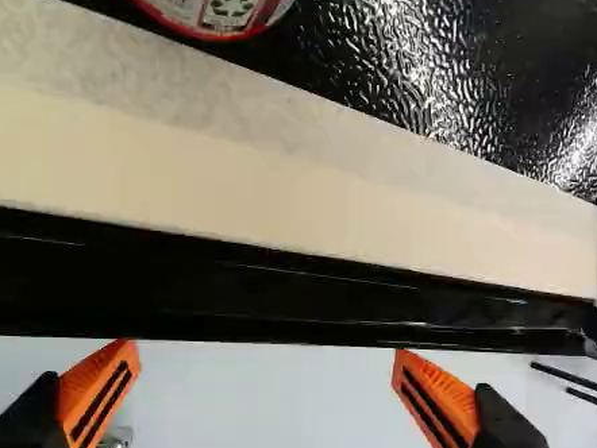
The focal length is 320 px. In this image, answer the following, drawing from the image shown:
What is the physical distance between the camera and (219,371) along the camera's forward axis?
882mm

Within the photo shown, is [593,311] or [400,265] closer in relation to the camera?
[400,265]

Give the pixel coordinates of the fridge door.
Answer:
(232, 294)

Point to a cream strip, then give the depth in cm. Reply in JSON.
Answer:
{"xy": [218, 141], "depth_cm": 10.5}

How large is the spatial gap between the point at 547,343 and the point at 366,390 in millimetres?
1076

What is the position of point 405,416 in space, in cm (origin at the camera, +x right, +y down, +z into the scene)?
(43.6, 77.6, 122.5)

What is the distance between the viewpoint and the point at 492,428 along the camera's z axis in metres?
0.109

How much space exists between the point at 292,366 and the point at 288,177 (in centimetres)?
100.3

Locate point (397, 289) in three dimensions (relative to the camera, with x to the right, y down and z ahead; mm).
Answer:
(45, 30, 148)

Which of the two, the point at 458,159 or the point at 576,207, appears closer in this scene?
the point at 458,159

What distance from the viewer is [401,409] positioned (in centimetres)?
121.5

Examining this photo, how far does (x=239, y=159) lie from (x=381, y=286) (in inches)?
3.32

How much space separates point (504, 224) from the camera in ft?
0.499

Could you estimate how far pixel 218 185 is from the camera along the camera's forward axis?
0.103m

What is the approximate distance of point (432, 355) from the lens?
128.1 centimetres

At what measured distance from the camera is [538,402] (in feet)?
5.349

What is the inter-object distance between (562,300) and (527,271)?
0.177 ft

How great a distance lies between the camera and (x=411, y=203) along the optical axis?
131 mm

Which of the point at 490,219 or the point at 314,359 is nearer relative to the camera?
the point at 490,219
